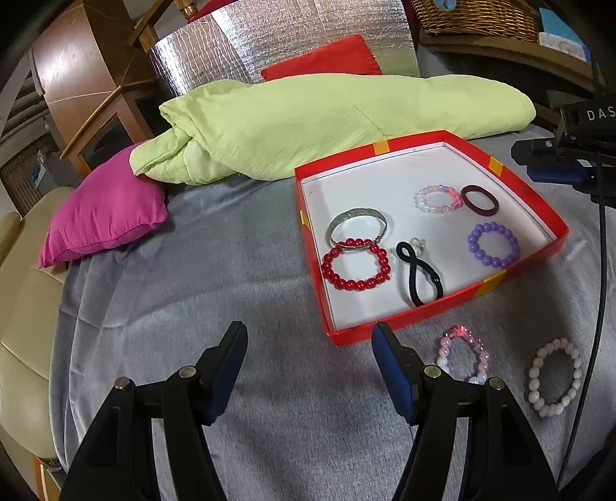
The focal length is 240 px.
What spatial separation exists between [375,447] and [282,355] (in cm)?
10.9

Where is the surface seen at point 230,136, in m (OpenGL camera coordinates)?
(-0.124, 0.206, -0.325)

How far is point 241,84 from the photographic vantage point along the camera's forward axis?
16.65 inches

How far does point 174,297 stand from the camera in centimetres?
28.9

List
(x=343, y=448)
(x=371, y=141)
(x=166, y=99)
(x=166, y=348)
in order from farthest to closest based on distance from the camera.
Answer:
1. (x=166, y=99)
2. (x=371, y=141)
3. (x=166, y=348)
4. (x=343, y=448)

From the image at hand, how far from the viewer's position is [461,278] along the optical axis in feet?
0.574

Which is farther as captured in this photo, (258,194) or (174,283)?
(258,194)

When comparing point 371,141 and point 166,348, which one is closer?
point 166,348

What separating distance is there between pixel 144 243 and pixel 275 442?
19.92 inches

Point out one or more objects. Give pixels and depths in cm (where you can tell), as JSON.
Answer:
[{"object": "grey blanket", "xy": [192, 308], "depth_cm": 26.1}, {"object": "red tray", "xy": [531, 195]}]

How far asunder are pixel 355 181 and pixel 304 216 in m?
0.103

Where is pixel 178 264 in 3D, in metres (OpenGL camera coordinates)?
(-0.210, 0.001, -0.344)

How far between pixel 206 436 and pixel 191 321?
0.135 m

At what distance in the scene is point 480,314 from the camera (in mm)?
152

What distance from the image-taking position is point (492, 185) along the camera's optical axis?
0.226 metres

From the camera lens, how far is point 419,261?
19.2 cm

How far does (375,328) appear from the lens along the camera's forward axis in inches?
4.39

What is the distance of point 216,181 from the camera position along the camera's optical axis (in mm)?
422
